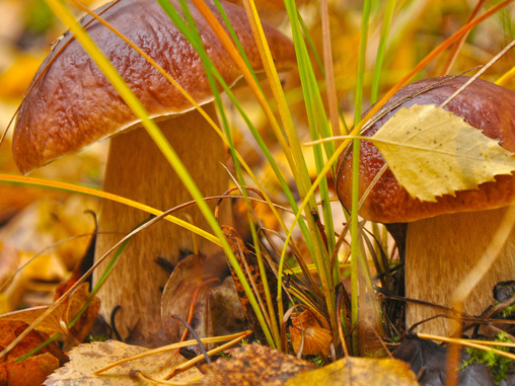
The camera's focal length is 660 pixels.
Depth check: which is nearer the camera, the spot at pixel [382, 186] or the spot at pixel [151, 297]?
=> The spot at pixel [382, 186].
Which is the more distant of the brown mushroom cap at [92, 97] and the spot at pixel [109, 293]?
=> The spot at pixel [109, 293].
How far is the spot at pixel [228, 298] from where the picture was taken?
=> 19.8 centimetres.
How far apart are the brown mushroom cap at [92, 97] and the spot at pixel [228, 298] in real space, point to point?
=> 7.1 centimetres.
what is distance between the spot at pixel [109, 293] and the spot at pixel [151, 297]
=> 1.4 centimetres.
